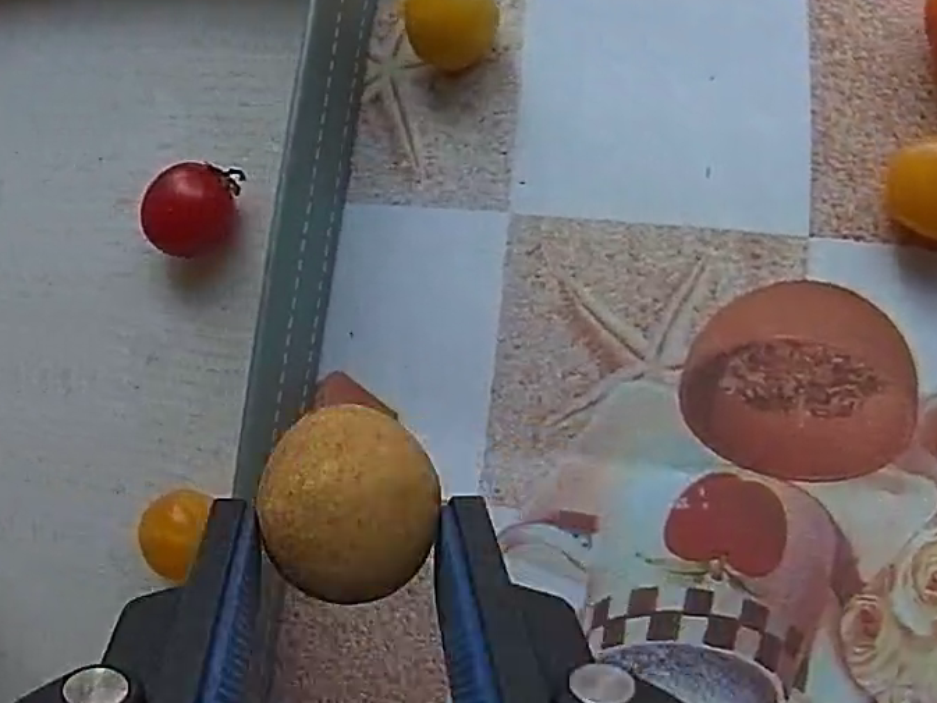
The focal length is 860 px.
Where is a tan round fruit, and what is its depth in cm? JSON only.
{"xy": [351, 489], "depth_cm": 11.2}
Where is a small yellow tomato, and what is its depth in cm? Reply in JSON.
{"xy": [451, 17], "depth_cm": 17.3}
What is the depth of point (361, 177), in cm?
19.6
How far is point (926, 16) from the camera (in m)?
0.138
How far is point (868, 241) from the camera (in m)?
0.154
